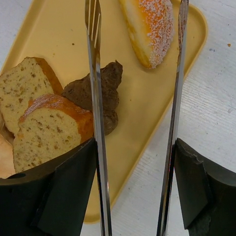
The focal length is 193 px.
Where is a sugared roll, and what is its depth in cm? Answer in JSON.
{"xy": [151, 27], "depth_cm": 18.7}
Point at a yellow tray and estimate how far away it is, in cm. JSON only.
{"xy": [50, 30], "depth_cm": 25.7}
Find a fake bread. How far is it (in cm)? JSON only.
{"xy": [44, 132], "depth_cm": 19.3}
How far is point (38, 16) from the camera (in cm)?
25.8
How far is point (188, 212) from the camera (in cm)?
10.1
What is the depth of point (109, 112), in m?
0.206
